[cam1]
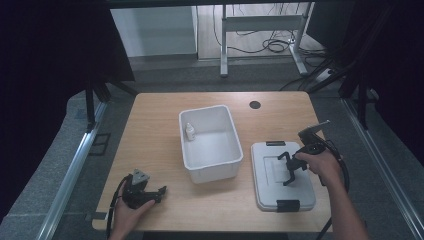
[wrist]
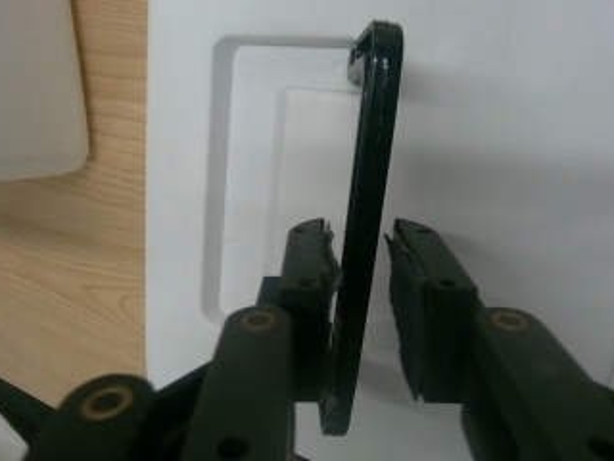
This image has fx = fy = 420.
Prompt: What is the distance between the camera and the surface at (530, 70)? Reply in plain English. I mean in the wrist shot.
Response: That's 10.8cm.

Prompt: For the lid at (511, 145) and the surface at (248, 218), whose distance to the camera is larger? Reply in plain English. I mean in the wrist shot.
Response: The surface at (248, 218).

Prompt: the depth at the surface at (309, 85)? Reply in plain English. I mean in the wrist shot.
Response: 14.1cm, roughly.

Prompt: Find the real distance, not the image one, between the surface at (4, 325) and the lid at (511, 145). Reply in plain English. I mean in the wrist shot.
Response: Looks like 33.9cm.

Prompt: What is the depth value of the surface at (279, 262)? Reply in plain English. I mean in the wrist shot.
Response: Around 16.1cm.

